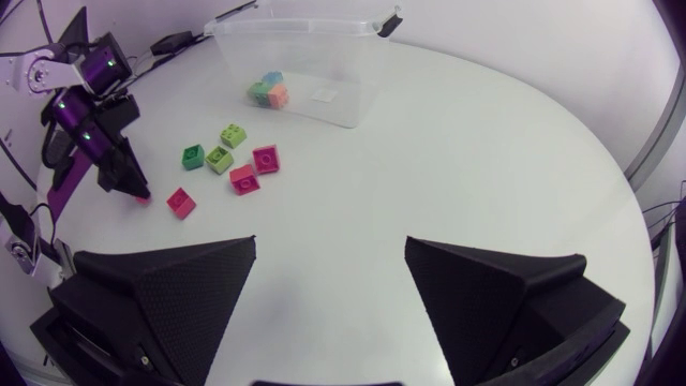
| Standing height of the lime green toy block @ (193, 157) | 0.021 m |
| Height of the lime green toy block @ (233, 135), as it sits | 0.021 m |
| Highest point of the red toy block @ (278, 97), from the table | 0.056 m |
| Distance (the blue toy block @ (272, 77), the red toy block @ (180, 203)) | 0.232 m |
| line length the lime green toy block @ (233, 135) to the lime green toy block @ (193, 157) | 0.074 m |
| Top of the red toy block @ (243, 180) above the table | 0.030 m |
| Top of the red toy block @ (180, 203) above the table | 0.022 m |
